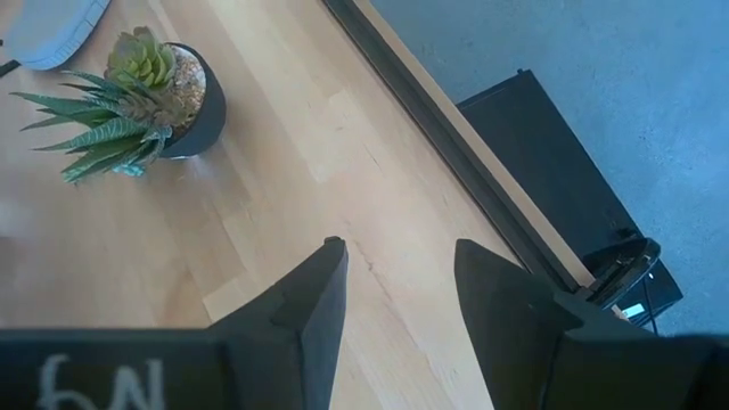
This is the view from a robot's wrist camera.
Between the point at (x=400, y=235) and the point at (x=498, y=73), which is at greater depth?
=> The point at (x=498, y=73).
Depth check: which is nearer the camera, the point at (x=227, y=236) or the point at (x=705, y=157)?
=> The point at (x=227, y=236).
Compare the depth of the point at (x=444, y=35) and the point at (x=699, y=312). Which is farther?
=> The point at (x=444, y=35).
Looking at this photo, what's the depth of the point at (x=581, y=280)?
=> 26.5 cm.
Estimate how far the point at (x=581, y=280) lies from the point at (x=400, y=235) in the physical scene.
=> 13.7 cm.
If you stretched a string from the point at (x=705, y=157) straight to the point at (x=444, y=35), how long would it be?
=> 88.4 cm.
